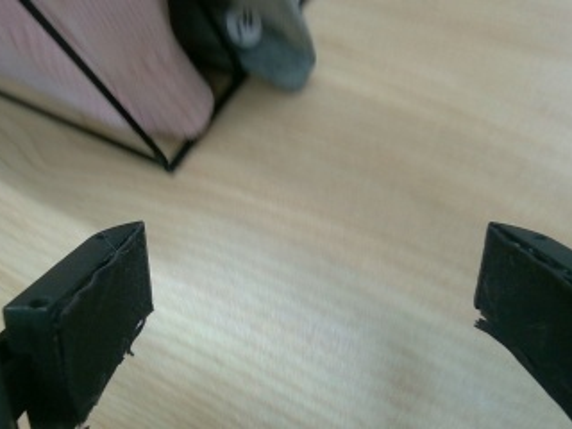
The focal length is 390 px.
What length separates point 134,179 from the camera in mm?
170

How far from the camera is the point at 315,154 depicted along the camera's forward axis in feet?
0.57

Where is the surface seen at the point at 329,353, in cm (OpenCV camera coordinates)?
(1.5, 4.6, 13.0)

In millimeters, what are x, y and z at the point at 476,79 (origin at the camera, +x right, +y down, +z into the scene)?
(95, -68, 195)

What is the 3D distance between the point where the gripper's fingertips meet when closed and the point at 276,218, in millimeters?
43

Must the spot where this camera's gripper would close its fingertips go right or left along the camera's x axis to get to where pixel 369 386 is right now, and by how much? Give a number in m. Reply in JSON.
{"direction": "right", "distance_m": 0.020}

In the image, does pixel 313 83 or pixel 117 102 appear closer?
pixel 117 102

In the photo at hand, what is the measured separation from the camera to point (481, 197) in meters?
0.16

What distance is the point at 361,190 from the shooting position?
0.16m

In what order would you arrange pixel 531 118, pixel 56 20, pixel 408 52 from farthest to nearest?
pixel 408 52 → pixel 531 118 → pixel 56 20

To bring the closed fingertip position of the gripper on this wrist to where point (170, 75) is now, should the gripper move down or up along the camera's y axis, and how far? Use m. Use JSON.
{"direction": "up", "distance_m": 0.062}

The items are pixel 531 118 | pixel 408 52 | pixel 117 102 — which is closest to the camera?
pixel 117 102

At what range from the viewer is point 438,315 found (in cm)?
13.5

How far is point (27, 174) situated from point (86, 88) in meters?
0.05

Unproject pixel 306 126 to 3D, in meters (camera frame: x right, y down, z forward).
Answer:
(0.010, -0.041, 0.182)

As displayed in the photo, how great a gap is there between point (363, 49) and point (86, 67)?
0.451 feet

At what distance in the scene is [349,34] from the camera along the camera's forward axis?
213mm

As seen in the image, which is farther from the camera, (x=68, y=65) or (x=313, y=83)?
(x=313, y=83)

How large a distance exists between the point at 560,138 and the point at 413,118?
6.5cm

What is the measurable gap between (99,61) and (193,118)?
4.3 centimetres

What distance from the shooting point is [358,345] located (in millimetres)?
131

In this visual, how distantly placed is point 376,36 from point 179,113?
11.9 cm

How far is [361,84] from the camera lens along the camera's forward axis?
195 millimetres

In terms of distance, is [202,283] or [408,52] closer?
[202,283]

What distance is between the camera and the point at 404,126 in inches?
7.13

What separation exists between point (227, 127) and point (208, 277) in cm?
7.6

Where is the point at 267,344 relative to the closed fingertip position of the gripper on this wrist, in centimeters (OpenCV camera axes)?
(-1.3, 3.8, 2.0)
